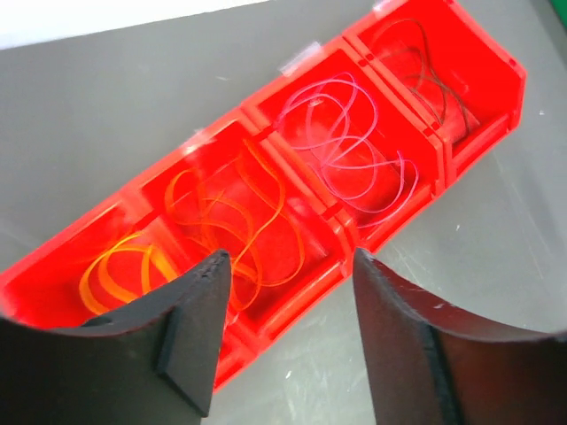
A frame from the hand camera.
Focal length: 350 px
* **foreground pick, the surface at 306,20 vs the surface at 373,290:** the surface at 373,290
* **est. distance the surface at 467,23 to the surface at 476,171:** 6.1 inches
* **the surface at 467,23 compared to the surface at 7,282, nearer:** the surface at 7,282
